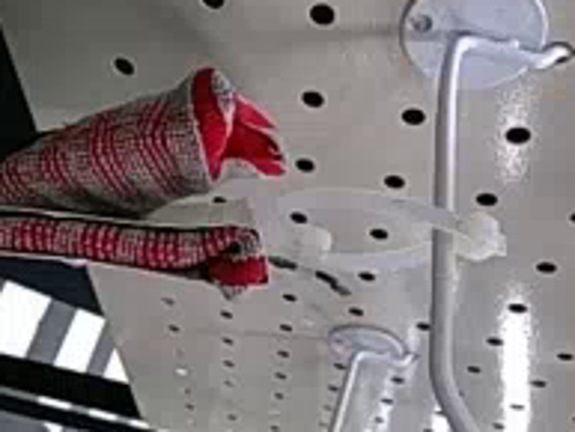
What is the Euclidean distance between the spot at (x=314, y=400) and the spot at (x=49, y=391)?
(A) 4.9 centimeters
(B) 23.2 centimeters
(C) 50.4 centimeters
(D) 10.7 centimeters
(B) 23.2 centimeters
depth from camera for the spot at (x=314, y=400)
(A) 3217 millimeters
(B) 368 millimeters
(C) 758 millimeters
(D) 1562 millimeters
(B) 368 millimeters
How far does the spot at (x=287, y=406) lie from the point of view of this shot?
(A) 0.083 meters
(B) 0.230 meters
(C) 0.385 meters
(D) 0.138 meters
(C) 0.385 meters
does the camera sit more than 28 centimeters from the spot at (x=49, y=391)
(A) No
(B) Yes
(B) Yes
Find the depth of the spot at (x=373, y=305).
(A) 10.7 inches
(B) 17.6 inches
(A) 10.7 inches
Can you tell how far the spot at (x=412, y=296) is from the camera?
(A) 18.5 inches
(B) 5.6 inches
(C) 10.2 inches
(C) 10.2 inches
